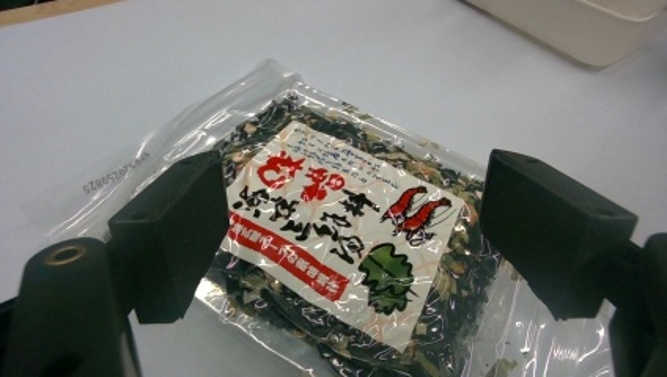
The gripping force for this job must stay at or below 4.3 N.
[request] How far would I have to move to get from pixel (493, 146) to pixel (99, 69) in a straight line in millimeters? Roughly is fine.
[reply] It comes to 305 mm.
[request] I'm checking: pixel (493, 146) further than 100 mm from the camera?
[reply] yes
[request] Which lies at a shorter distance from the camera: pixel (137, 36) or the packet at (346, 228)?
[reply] Closer: the packet at (346, 228)
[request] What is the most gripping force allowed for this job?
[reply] 4.3 N
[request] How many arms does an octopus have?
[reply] Eight
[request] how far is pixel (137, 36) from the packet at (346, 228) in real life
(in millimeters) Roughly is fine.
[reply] I'd say 264 mm.
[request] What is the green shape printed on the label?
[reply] It is a drawing of a leaf.
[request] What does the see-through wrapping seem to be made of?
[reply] Clear plastic
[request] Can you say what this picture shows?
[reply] A clear packet of dark, dried flaky food with a printed label lies on a white surface between two black gripper fingers, with part of an off-white container at the top right.
